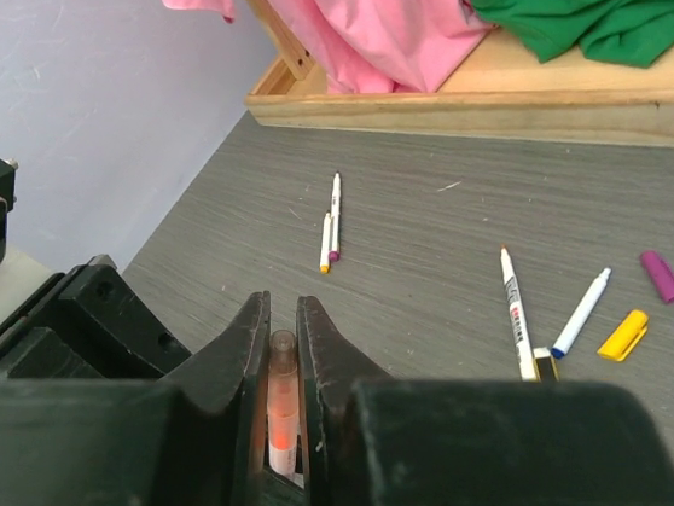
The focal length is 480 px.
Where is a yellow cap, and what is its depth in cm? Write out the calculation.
Location: (631, 330)
Edges: (608, 358), (645, 313)
Span in the image = √((645 − 608)² + (358 − 313)²) = 58 px
Physical span ≈ 4.2 cm
Depth = focal length × physical span ÷ span in the image = 480 × 4.2 ÷ 58 = 34.8 cm
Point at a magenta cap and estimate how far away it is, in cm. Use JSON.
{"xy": [663, 278], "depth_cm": 33.8}
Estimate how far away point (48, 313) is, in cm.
17.5
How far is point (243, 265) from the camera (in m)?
0.60
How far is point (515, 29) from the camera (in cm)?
52.9
